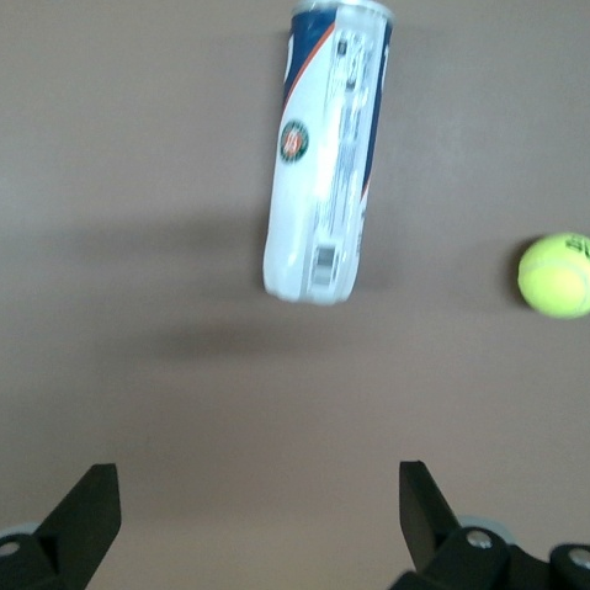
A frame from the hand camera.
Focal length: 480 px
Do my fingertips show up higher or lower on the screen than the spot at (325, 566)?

higher

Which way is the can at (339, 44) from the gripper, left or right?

right

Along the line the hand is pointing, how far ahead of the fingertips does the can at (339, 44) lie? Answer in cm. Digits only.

18.4

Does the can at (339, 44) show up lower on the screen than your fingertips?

no

